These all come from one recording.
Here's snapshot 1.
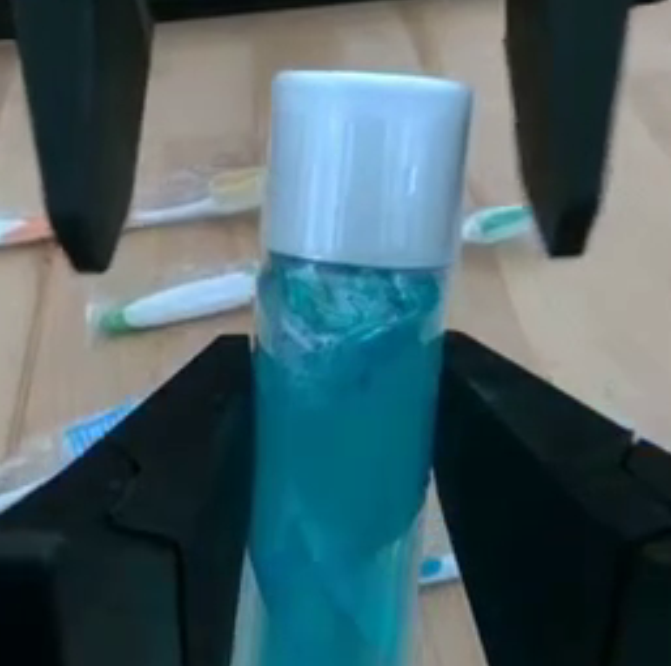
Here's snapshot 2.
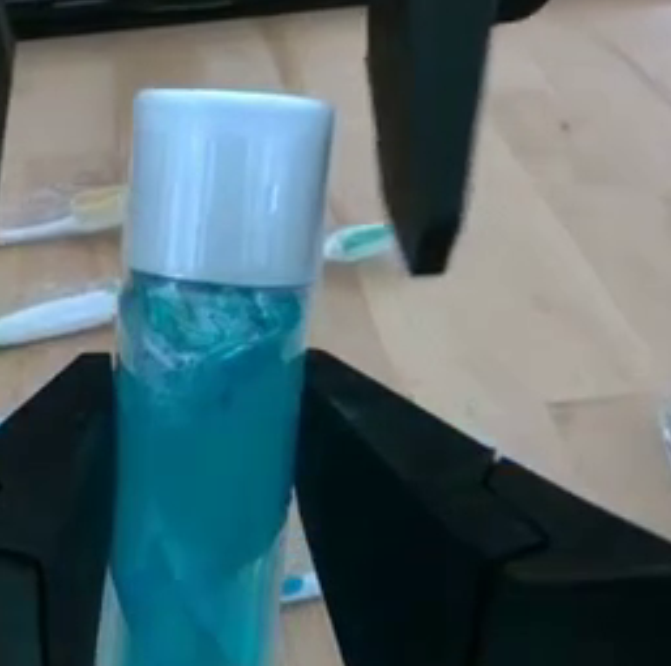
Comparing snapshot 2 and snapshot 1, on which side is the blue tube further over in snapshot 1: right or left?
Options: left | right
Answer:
right
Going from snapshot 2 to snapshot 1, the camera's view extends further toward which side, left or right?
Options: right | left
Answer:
left
